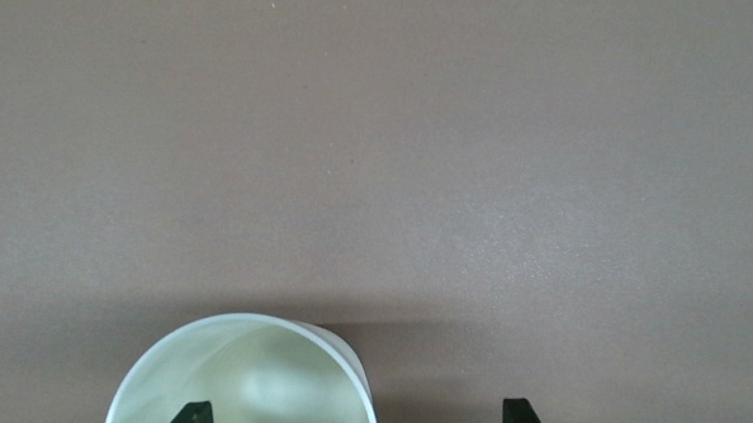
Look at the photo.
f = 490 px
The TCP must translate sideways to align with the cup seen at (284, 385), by 34 millimeters to the left.
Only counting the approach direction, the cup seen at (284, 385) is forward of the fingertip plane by 46 millimeters.
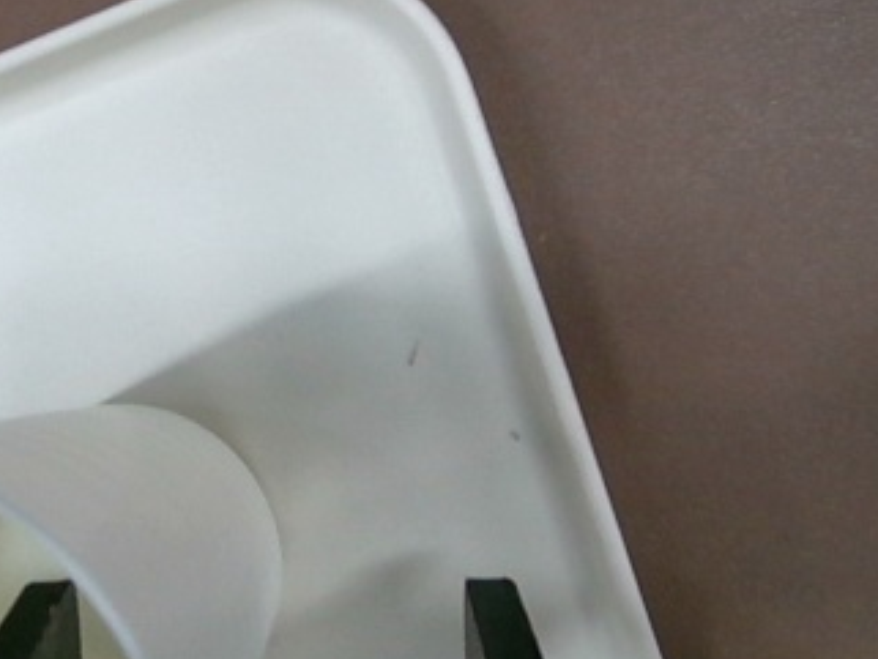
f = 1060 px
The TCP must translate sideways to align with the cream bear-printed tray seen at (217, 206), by 11 millimeters to the left.
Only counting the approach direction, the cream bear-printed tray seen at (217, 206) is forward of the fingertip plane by 39 millimeters.
